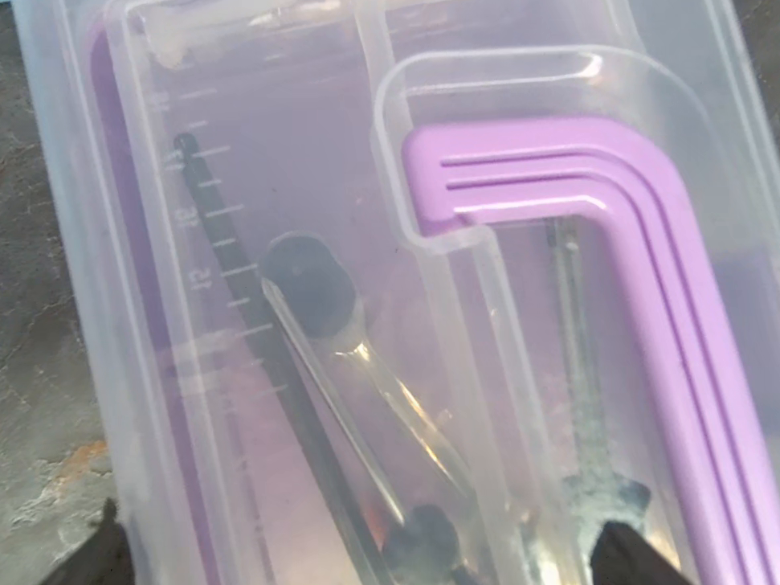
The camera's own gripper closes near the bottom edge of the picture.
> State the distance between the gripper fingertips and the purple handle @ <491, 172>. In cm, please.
Roughly 7.4 centimetres.
